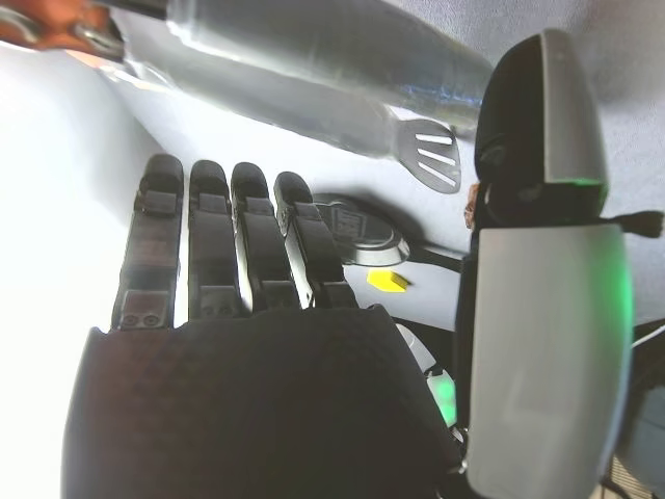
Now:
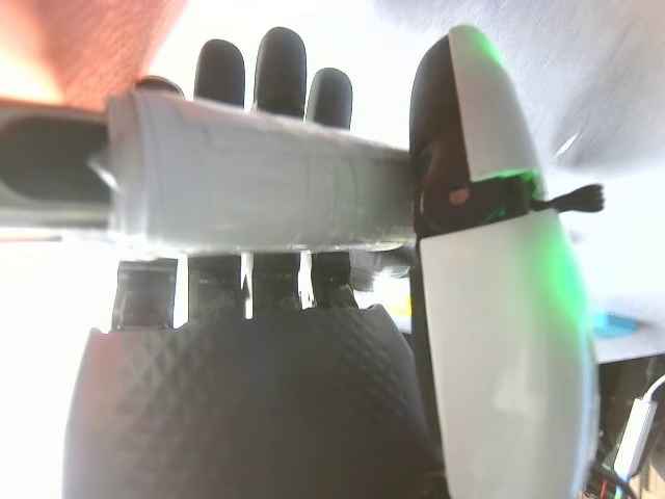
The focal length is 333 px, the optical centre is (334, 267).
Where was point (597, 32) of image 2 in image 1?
out of view
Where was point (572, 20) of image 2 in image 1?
out of view
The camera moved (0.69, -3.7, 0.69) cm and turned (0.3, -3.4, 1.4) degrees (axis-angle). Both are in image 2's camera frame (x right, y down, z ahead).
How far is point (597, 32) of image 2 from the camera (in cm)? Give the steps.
In image 1: out of view, so can't triangulate
Depth ≈ 11.1 cm
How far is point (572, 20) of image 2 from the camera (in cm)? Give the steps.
In image 1: out of view, so can't triangulate
Depth ≈ 11.1 cm
